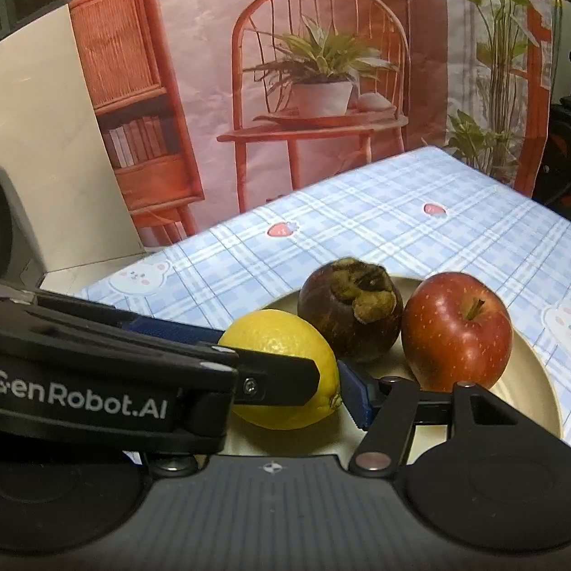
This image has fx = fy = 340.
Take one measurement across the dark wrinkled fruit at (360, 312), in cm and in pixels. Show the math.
Physical size ≈ 5.6 cm
Edges: (319, 268), (391, 345)
Size in the image = √((391 - 319)² + (345 - 268)²) = 105 px
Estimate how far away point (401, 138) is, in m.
0.771
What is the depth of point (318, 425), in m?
0.167
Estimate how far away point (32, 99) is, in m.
0.794
